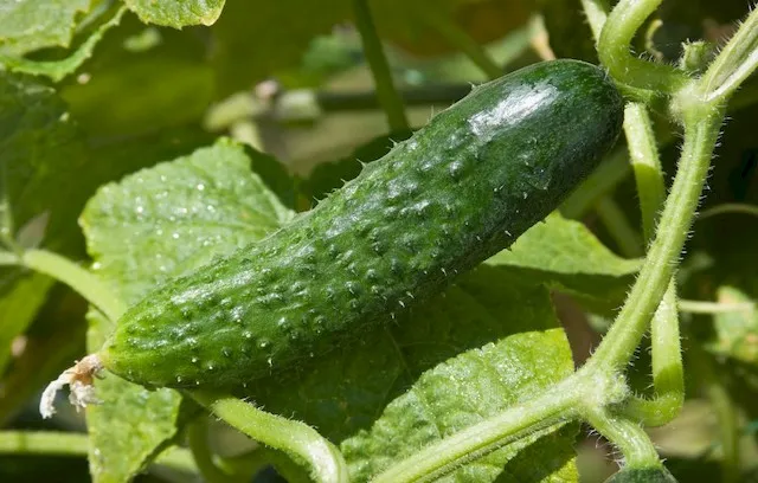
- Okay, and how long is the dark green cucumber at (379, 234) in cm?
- about 13.0 cm
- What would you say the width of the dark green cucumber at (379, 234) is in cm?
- about 3.1 cm
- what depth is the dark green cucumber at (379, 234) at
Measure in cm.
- about 36.3 cm
